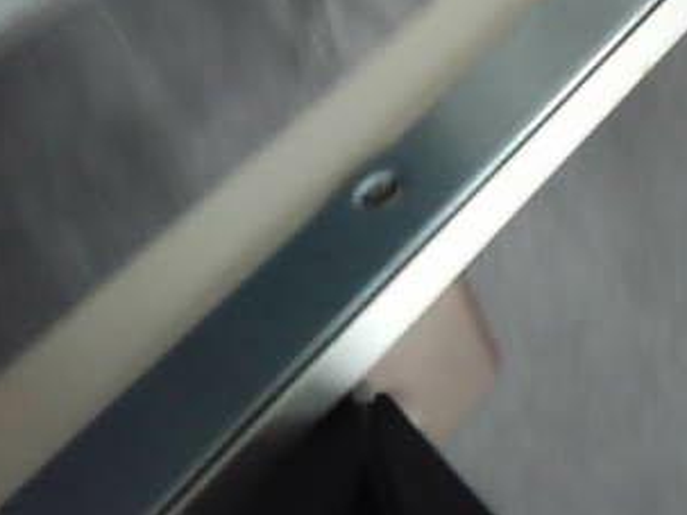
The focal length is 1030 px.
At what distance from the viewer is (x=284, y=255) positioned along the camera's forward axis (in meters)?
0.12

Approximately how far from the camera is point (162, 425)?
109mm

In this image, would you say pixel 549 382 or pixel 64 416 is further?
pixel 549 382

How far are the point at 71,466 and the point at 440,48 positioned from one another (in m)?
0.08

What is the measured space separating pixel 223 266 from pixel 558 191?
0.20 m

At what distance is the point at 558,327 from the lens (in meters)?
0.30

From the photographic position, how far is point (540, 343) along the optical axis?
11.83 inches

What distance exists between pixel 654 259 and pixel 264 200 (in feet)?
0.68

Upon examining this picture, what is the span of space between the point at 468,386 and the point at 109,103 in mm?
155

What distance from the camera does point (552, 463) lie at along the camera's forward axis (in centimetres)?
29.2

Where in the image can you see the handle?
[452, 352]

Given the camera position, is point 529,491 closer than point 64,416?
No

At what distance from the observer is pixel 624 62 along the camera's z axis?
0.13 m

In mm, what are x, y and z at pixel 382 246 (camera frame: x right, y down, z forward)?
(4, -1, 117)

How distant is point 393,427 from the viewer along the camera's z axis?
0.361ft

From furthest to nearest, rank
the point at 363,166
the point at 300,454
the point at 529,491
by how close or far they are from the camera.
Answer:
the point at 529,491 > the point at 363,166 > the point at 300,454

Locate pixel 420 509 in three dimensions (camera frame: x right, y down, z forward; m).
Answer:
(0.007, 0.022, 0.092)

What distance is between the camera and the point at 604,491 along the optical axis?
29.3 centimetres
